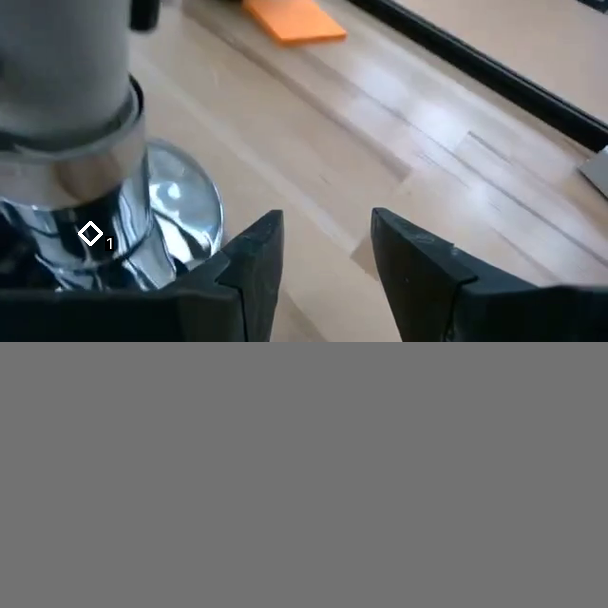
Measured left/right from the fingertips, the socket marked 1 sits 2.9 in to the left.
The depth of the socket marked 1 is 3.6 in.
